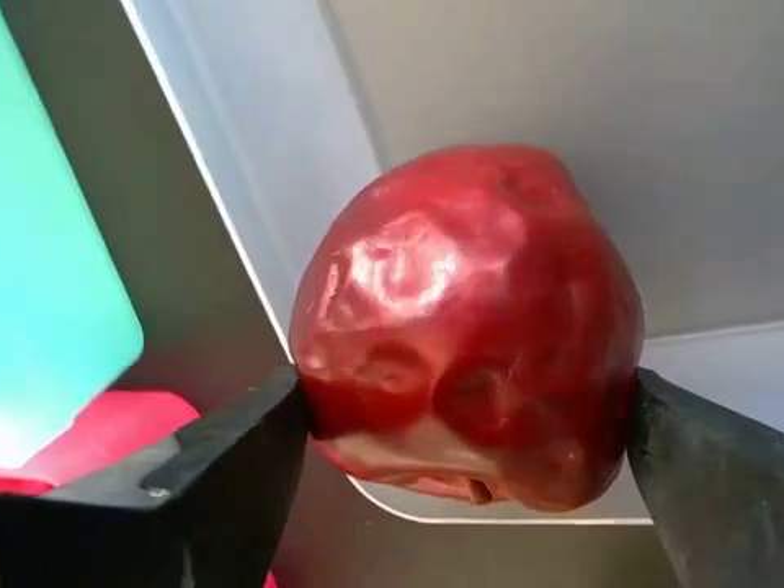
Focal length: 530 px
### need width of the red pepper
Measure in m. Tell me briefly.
Looks like 0.06 m.

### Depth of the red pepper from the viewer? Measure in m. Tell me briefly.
Depth: 0.08 m.

